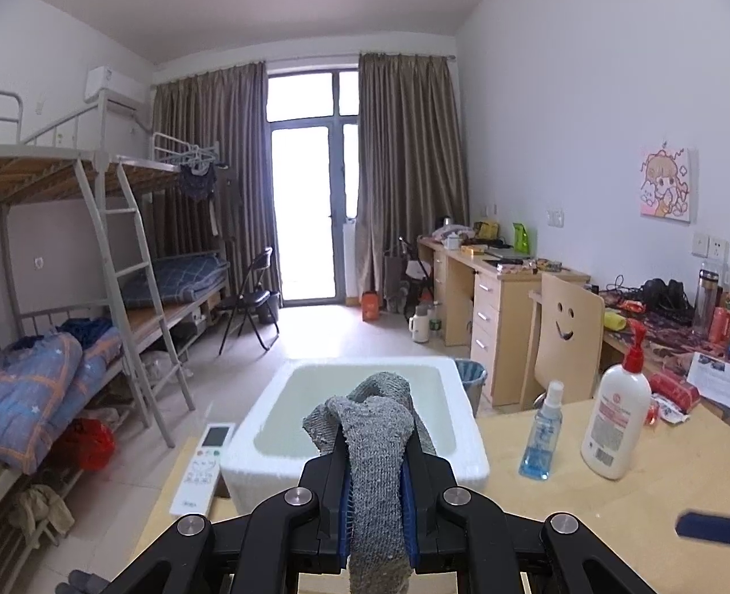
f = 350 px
At what distance from the camera does the grey sock near column 376, row 471 appear? [m] Round it.
Answer:
0.09 m
At what distance from the camera does the open white foam box near column 465, row 431 appear? [m] Round it.
Answer:
0.23 m
At what distance from the camera does the white remote near column 204, row 468 appear? [m] Round it.
Answer:
0.37 m
At what distance from the camera does the surface at column 540, row 64 appear? [m] Round it.
Answer:
1.75 m
